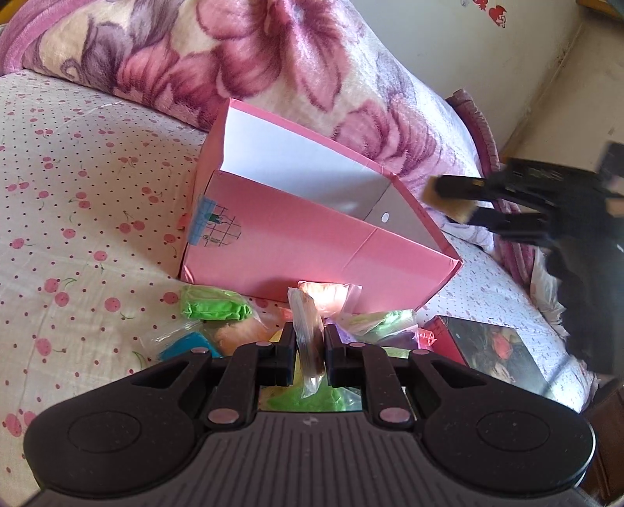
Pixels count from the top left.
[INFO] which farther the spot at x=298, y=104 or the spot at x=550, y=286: The spot at x=550, y=286.
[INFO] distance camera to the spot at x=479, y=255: 0.781 metres.
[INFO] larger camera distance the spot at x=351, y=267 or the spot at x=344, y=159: The spot at x=344, y=159.
